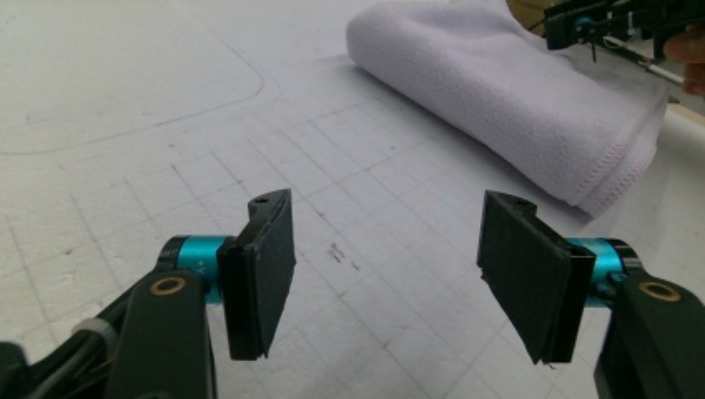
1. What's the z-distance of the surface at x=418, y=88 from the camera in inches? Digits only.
9.1
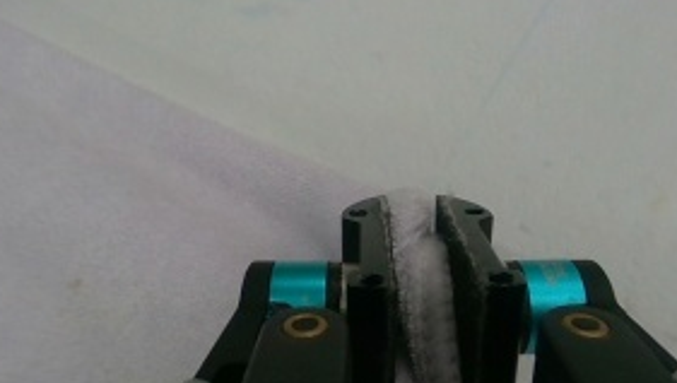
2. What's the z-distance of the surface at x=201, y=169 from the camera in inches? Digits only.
6.7
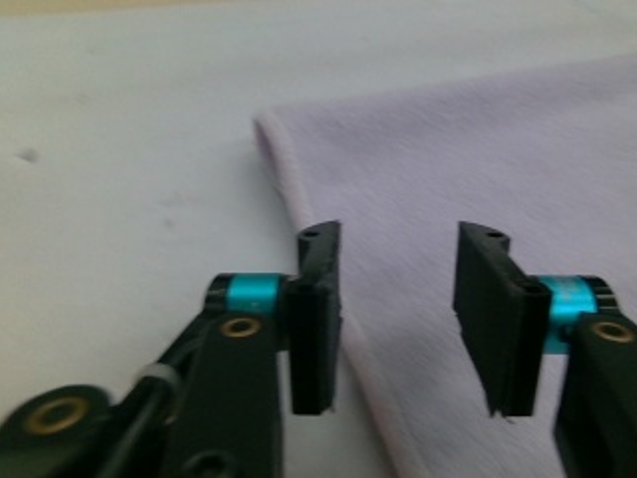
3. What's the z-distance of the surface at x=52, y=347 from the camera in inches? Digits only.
4.7
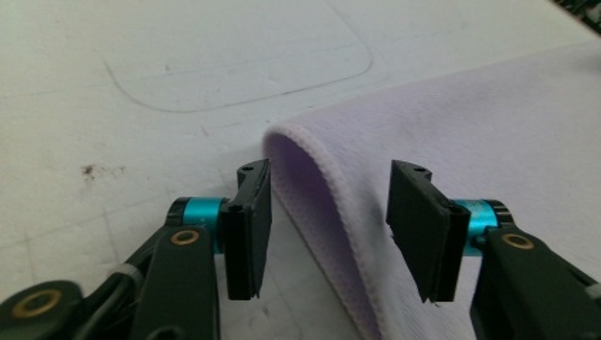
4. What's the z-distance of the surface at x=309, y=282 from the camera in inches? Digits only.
4.1
